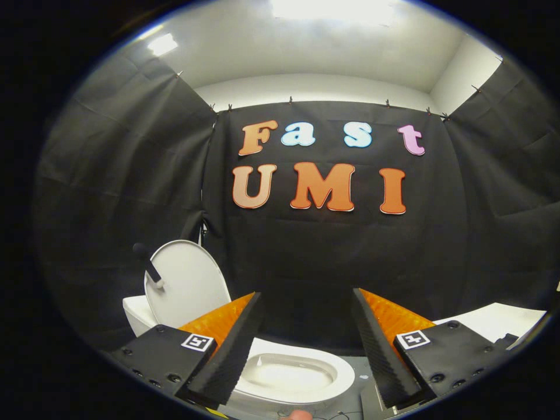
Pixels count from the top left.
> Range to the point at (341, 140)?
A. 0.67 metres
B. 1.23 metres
B
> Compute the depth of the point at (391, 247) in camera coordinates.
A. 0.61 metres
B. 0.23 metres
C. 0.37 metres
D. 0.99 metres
D
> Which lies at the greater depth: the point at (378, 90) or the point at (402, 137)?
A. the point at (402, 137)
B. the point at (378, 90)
B
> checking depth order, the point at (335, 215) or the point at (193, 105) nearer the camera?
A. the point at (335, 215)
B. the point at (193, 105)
A
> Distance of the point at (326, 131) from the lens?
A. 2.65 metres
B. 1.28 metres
B
